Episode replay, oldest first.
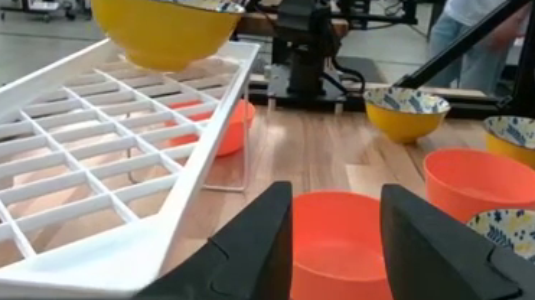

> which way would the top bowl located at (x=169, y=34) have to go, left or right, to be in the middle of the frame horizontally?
right
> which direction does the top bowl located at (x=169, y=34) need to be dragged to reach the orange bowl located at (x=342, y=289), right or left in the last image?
right
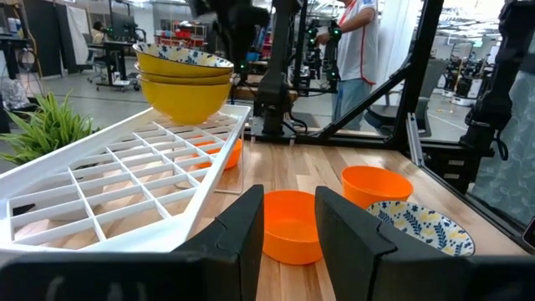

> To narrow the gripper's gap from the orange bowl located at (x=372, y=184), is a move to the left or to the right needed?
right
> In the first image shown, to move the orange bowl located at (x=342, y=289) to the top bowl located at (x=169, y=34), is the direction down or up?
up
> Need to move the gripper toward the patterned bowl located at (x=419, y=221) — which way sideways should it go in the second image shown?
right
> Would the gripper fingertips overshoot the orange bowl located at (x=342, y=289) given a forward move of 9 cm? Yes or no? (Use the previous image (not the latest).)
no
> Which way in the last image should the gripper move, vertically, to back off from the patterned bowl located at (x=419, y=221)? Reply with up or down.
up
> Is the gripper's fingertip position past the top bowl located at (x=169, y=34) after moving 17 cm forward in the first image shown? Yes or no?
no
